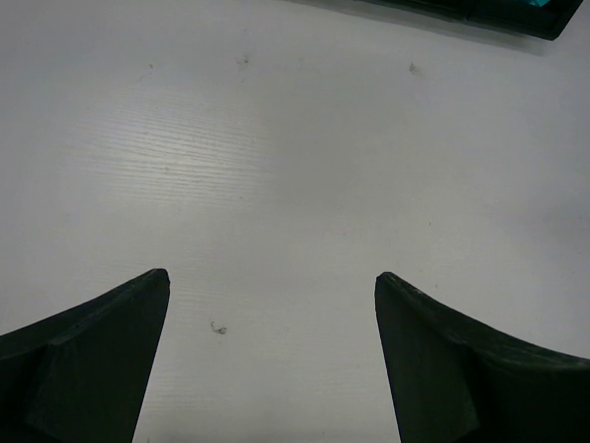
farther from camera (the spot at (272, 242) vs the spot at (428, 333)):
the spot at (272, 242)
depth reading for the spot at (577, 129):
49 cm
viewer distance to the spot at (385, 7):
45 cm
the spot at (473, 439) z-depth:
7 cm
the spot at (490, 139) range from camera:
46 cm
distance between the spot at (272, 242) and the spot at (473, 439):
32 cm
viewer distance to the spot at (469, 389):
7 cm
